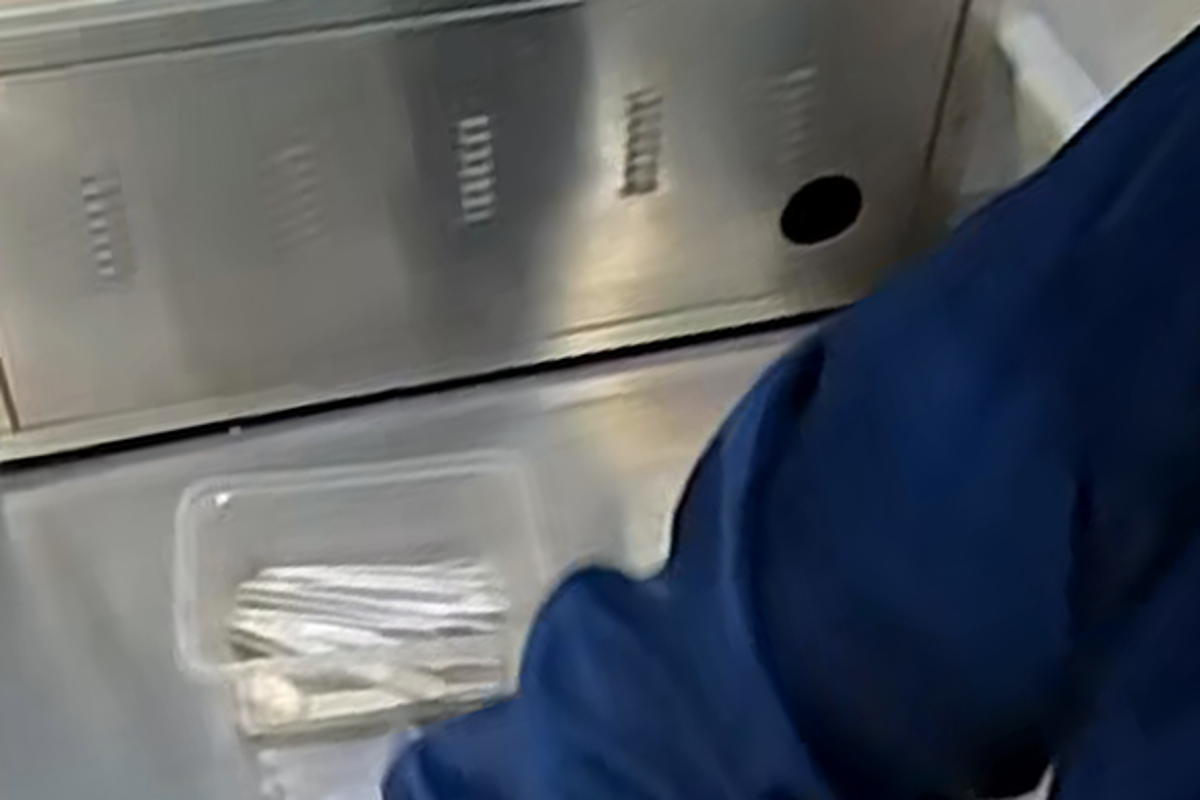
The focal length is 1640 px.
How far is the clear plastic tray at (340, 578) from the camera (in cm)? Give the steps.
Endpoints: (174, 583), (551, 583)
Actual span ~ 17.8 cm
Span in pixels = 551 - 174 = 377 px
Depth = focal length * actual span / span in pixels = 1640 * 17.8 / 377 = 77.4 cm
